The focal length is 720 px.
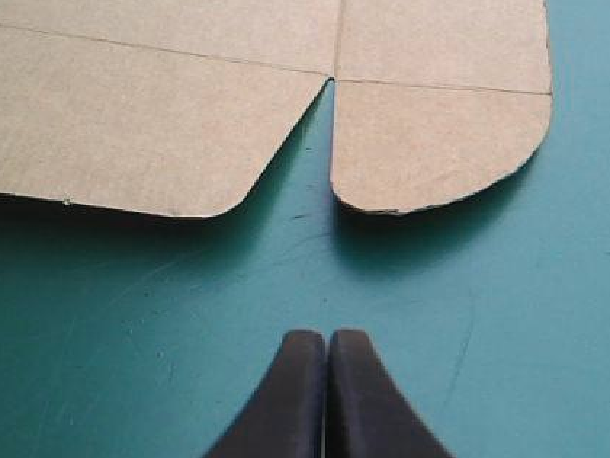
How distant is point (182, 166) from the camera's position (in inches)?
10.65

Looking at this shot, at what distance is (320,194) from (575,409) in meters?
0.120

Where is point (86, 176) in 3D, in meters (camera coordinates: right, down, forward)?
(-0.080, -0.019, 0.264)

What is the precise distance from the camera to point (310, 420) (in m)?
0.090

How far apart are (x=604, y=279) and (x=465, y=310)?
0.053m

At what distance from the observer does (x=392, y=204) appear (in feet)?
0.865

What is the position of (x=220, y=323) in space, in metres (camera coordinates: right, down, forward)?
(-0.030, 0.033, 0.257)

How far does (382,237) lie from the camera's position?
0.896 ft

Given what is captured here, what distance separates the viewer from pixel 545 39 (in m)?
0.322

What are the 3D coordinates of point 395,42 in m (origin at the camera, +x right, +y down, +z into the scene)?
(0.041, -0.085, 0.322)

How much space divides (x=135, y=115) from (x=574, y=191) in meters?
0.176

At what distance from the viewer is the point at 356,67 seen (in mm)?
315

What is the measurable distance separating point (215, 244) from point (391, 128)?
0.281 ft

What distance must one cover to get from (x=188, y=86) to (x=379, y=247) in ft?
0.344

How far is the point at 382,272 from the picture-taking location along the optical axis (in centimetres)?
26.6

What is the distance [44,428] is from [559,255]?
19.0cm

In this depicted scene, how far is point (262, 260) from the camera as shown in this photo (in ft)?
0.885

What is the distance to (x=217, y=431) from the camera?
23.8 cm
